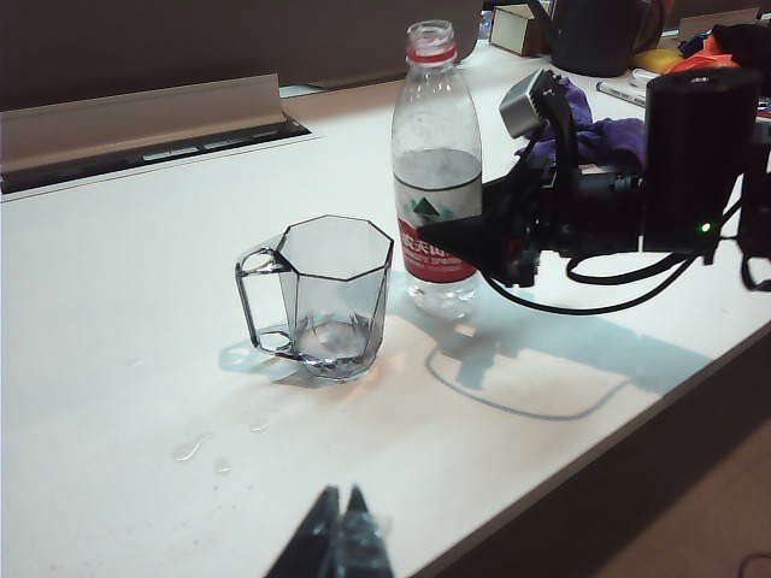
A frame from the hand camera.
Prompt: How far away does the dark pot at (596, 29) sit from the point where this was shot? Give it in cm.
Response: About 100.5 centimeters

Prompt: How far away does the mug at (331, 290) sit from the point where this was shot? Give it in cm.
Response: About 34.8 centimeters

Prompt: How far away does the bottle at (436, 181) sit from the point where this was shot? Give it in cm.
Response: About 37.9 centimeters

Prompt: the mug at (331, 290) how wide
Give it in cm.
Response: About 10.2 centimeters

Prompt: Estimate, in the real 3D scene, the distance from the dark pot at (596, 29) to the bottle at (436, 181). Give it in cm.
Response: About 81.8 centimeters

